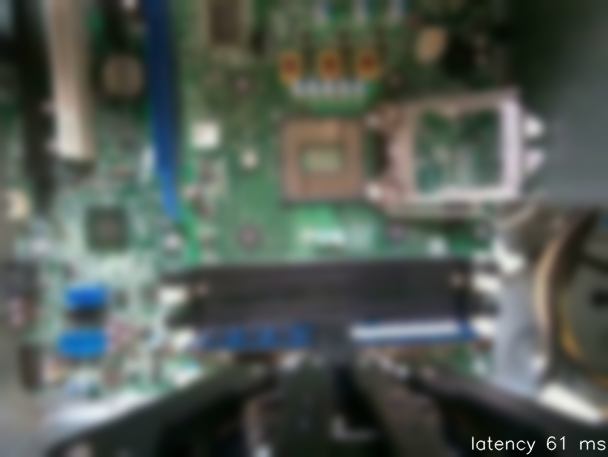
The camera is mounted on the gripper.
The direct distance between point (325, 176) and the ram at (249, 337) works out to 0.086 meters.
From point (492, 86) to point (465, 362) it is 0.143 meters.
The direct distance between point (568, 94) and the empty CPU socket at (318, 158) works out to 0.107 meters.
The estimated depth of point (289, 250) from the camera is 0.192 meters.
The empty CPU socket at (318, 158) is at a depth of 0.187 meters.
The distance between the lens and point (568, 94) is 0.147 meters.
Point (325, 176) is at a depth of 0.187 meters.
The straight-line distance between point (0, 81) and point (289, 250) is 0.164 meters.
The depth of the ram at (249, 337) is 0.179 meters.
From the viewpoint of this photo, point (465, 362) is 0.199 meters away.
